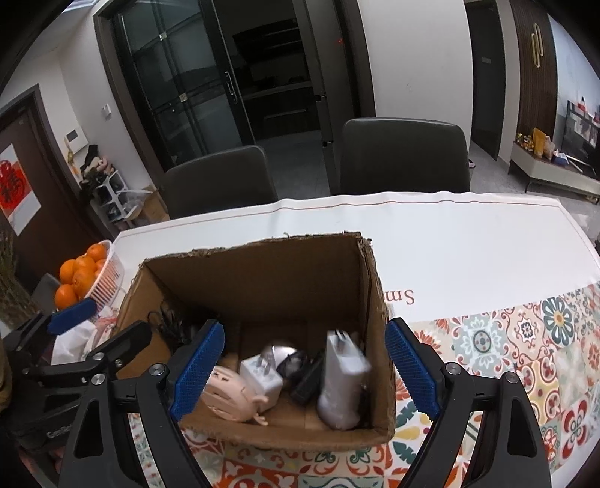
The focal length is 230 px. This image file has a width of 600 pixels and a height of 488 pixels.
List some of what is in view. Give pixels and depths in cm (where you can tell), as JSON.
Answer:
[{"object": "white plug adapter", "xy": [260, 377], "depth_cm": 19.4}, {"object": "open cardboard box", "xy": [262, 270], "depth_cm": 21.2}, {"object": "patterned mat", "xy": [525, 345]}, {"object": "pink round toy", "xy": [233, 393], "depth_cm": 18.2}]

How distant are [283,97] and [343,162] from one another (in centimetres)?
263.1

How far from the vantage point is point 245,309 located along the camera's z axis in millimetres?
270

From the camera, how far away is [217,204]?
1.933 feet

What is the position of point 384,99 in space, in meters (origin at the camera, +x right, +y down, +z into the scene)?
(0.411, -0.805, 0.918)

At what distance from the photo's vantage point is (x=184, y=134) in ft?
4.088

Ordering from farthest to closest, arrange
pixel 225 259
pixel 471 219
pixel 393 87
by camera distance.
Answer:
pixel 393 87, pixel 471 219, pixel 225 259

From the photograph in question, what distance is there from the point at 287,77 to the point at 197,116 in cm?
196.1

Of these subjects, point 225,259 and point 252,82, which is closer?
point 225,259

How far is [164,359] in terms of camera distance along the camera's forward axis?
0.704ft

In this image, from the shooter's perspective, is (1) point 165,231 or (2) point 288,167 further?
(2) point 288,167

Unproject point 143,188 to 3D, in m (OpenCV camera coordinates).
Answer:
(-1.253, -0.548, 1.438)

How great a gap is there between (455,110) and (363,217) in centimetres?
111.8

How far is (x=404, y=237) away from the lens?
1.203ft

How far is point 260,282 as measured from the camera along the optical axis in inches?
8.93

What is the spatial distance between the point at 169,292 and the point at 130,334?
151 mm

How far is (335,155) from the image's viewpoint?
4.805ft

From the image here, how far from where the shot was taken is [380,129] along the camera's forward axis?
1.737 ft
